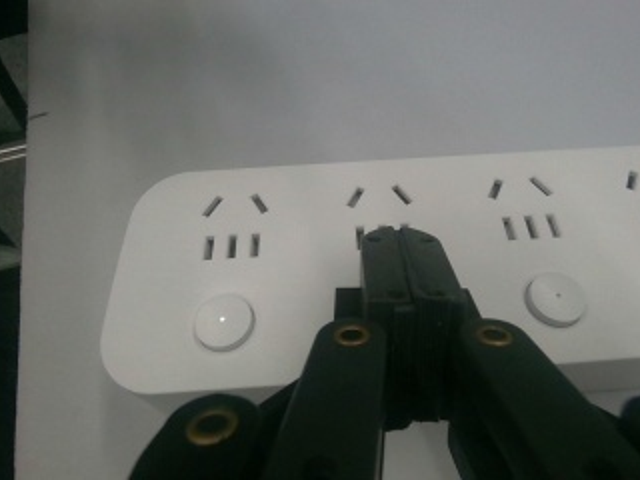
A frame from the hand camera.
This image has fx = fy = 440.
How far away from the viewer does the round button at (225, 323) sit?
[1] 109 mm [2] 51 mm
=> [1]
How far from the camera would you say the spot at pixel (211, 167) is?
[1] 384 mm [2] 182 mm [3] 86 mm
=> [2]
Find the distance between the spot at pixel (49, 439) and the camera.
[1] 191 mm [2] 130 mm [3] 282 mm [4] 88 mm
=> [2]
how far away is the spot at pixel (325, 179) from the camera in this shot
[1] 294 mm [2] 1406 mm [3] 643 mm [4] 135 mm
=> [4]
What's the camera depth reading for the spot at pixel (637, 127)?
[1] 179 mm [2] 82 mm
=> [1]
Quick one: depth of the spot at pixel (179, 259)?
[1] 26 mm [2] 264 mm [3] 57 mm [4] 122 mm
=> [4]
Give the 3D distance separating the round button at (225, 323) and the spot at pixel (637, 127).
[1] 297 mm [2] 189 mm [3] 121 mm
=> [2]
